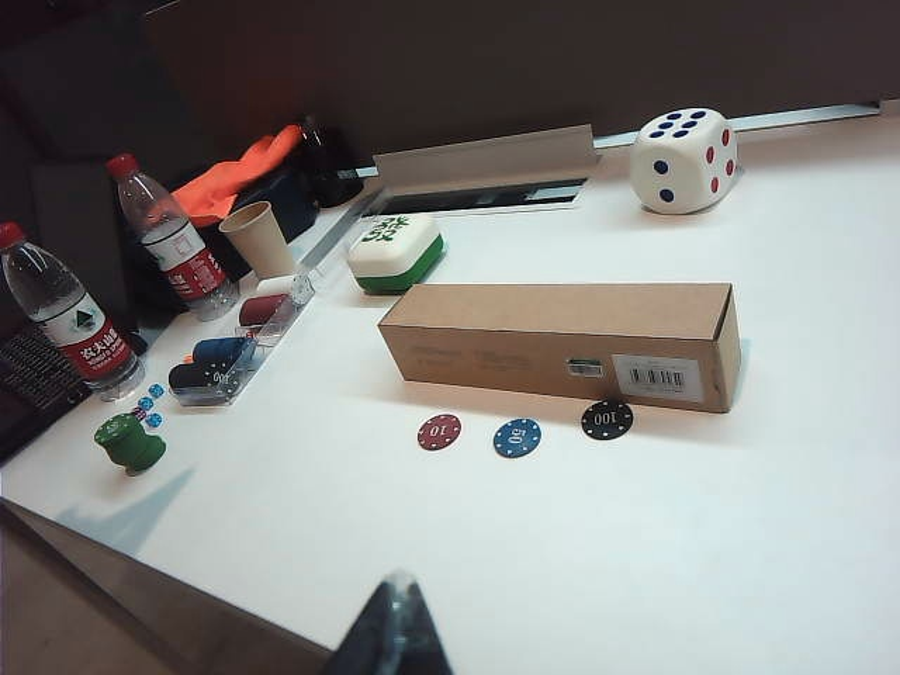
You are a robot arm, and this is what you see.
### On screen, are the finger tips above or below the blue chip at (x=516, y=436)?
below

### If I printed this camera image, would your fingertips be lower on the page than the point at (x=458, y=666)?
no

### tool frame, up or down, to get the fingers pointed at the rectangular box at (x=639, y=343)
down

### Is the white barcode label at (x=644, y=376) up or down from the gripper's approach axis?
down

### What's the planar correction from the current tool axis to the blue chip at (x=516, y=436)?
right by 4.8cm; down by 24.8cm

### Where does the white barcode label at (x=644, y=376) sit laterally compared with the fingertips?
right by 13.7cm

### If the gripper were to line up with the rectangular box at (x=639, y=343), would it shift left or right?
right

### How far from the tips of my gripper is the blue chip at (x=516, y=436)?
41.1cm

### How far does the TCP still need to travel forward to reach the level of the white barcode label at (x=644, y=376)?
31.9cm

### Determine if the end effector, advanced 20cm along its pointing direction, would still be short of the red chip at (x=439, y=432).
yes

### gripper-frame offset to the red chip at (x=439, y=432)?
left by 1.4cm; down by 26.9cm; forward by 35.3cm

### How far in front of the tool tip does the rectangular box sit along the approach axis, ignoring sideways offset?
31.8cm

